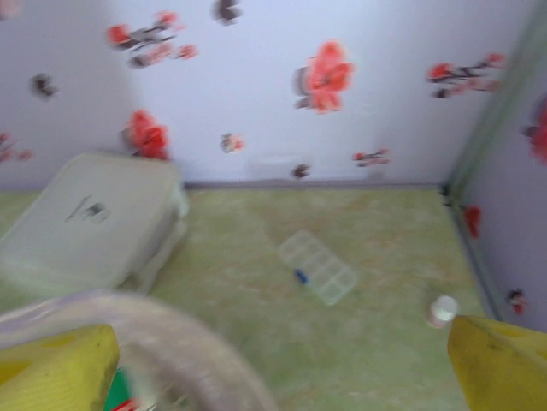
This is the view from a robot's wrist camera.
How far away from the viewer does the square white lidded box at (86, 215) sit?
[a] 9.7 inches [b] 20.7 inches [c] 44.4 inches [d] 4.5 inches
b
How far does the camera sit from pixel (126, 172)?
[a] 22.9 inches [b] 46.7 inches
a
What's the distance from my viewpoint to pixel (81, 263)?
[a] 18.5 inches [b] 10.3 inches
a
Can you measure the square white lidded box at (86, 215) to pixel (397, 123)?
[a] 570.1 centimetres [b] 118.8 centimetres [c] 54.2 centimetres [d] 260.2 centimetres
c
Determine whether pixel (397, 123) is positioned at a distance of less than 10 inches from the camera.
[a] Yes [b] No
b
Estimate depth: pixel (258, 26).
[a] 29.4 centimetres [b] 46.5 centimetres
b
